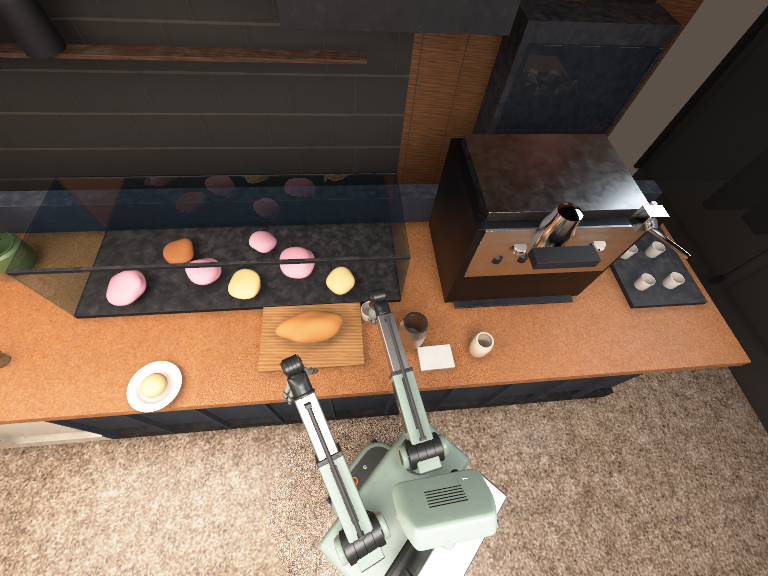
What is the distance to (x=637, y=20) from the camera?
6.056 feet

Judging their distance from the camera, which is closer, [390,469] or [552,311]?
[390,469]

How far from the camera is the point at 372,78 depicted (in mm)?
2281

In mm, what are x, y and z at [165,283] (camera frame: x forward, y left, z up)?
(1844, 1143, 24)

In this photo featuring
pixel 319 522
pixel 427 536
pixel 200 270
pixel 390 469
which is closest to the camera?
pixel 427 536

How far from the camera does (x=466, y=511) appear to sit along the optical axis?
72.9 centimetres

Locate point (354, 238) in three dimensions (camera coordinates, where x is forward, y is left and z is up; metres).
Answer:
(2.077, 0.174, 0.292)

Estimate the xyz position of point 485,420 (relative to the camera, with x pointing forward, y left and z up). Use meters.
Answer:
(2.561, -0.737, -0.962)

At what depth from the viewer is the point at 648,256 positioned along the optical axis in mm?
2155

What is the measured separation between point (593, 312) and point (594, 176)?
31.42 inches

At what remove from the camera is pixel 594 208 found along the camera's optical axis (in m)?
1.430

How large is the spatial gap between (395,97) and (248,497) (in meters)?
2.789

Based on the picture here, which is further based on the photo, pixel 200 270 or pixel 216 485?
pixel 216 485

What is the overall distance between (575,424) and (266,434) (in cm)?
221.8

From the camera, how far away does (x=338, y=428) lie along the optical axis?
2.467 meters

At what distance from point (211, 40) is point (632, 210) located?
2352 mm

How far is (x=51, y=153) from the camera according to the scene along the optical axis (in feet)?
8.277

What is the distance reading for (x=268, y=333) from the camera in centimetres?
175.1

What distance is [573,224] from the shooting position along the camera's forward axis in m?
1.220

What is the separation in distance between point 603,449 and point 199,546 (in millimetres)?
2716

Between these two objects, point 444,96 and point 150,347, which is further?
point 444,96

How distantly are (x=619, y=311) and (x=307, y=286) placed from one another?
1.739 meters

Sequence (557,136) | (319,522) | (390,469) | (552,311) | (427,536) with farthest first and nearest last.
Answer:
(319,522), (552,311), (557,136), (390,469), (427,536)
